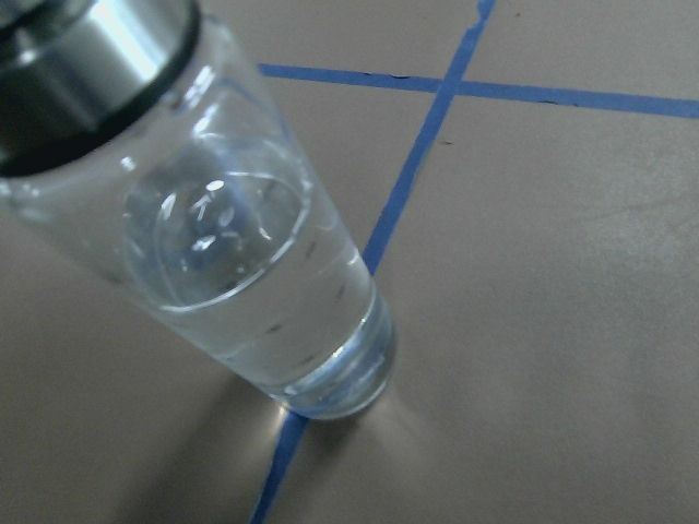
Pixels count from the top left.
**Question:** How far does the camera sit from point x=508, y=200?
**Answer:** 23.0 centimetres

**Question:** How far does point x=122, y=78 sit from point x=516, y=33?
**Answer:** 25.3 centimetres

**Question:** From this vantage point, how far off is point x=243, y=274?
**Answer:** 12.4 centimetres

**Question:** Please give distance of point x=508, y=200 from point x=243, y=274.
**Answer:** 14.8 centimetres

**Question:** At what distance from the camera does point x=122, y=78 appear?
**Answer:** 8.3 centimetres

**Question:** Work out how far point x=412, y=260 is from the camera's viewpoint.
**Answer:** 22.9 centimetres

